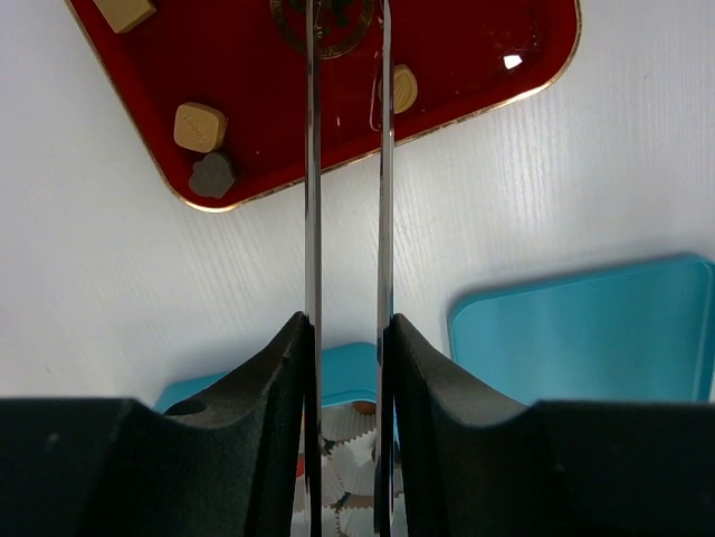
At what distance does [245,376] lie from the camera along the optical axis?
0.09 metres

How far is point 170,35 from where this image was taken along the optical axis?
238mm

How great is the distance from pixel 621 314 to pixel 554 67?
17.8 centimetres

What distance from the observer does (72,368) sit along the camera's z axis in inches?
12.93

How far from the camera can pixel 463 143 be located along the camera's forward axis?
0.26 m

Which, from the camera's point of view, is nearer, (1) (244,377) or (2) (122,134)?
(1) (244,377)

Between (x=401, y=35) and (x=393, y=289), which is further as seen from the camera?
(x=393, y=289)

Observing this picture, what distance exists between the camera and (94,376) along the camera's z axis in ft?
1.09

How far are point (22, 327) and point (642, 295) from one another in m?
0.44

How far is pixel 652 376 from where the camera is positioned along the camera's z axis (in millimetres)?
329

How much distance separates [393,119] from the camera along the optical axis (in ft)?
0.82

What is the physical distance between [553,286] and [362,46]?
0.643 feet

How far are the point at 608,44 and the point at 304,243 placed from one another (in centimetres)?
20.9

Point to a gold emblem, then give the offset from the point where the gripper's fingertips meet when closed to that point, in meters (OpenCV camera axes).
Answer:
(324, 28), offset (-0.015, -0.150, 0.087)

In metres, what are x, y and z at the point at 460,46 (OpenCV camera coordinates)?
(0.056, -0.123, 0.239)

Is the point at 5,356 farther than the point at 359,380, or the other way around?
the point at 5,356

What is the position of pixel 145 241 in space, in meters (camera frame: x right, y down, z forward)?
(-0.140, -0.020, 0.287)

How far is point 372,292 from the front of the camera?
30.1cm
